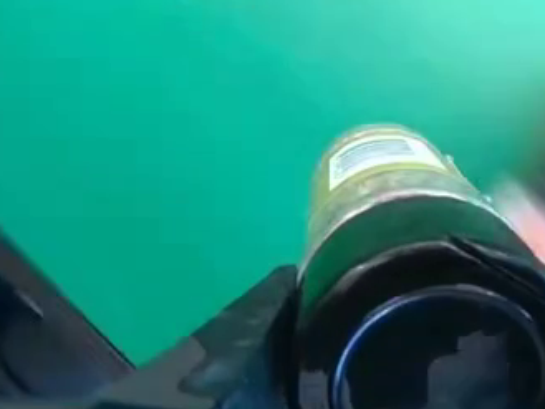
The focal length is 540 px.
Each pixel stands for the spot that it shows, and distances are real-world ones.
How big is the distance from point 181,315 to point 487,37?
25.0 centimetres

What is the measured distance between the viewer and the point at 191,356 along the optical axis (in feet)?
0.229

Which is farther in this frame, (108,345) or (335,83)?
(108,345)

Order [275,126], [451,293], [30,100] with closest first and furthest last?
[451,293]
[275,126]
[30,100]

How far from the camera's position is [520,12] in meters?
0.260

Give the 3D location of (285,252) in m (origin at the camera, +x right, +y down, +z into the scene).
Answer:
(0.009, 0.029, 0.328)

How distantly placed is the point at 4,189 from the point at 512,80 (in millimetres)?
334

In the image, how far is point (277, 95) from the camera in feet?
1.039

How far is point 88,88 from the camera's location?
0.363 meters

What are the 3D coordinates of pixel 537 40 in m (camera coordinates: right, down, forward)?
(0.137, -0.086, 0.259)

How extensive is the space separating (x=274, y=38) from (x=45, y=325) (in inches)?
9.94

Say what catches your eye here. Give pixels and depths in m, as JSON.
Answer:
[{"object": "black-capped spice jar", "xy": [378, 171], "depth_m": 0.108}]

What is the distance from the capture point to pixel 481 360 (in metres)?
0.073

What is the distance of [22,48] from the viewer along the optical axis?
1.236 ft

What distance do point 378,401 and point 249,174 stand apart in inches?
10.20

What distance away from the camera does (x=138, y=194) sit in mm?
360

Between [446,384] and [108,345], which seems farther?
[108,345]

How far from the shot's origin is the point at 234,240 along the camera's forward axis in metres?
0.340
